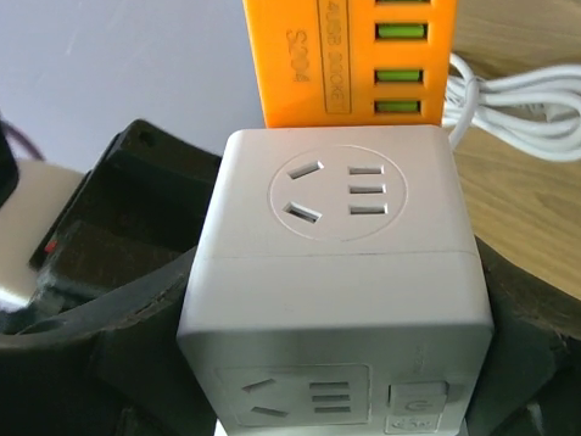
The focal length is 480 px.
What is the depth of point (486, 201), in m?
0.370
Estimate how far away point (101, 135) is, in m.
0.540
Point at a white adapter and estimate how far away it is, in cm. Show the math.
Location: (336, 318)
Endpoints: (187, 289), (483, 280)
Size in the image = √((483 - 187)² + (289 - 280)²) = 296 px
True size ≈ 5.8 cm
Depth = focal length · true size / size in the image = 480 · 5.8 / 296 = 9.4 cm
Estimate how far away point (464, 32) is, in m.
0.331
